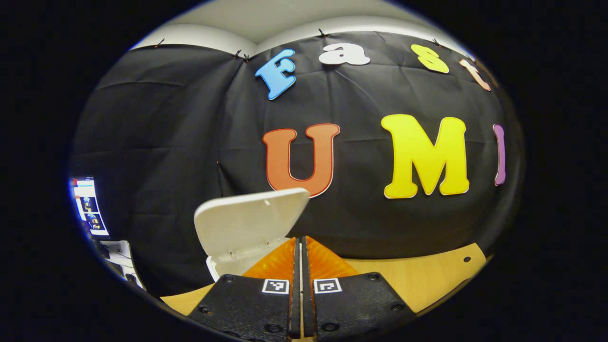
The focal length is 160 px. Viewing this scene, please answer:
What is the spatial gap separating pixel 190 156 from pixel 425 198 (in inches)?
36.84

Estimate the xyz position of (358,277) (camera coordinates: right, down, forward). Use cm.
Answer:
(3.0, 6.4, 6.1)

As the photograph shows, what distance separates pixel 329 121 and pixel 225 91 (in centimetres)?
62.8

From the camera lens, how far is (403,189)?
39.5cm

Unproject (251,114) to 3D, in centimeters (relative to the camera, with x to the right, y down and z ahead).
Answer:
(-24.0, -31.9, 62.0)

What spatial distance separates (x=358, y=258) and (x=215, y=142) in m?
0.869

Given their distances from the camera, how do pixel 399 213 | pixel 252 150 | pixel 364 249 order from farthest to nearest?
pixel 252 150 → pixel 364 249 → pixel 399 213

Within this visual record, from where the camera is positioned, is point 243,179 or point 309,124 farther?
point 243,179

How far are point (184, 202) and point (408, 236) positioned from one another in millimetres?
907

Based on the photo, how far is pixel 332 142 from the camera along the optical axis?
48.6 cm

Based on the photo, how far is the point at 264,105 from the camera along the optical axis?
606 millimetres

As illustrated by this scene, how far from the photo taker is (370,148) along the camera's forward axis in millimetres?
435

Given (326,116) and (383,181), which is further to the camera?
(326,116)

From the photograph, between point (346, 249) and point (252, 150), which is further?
point (252, 150)

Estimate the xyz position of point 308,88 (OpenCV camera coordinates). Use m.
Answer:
(0.016, -0.402, 0.524)

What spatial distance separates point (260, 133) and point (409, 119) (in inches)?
22.64

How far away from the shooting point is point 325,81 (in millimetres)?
495

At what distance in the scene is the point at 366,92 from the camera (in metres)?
0.429

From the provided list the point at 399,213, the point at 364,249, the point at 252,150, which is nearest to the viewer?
the point at 399,213

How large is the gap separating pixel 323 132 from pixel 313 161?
0.118 meters

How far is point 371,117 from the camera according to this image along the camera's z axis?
0.428 metres

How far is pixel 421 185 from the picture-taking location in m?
0.369

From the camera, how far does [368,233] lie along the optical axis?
44.8 cm
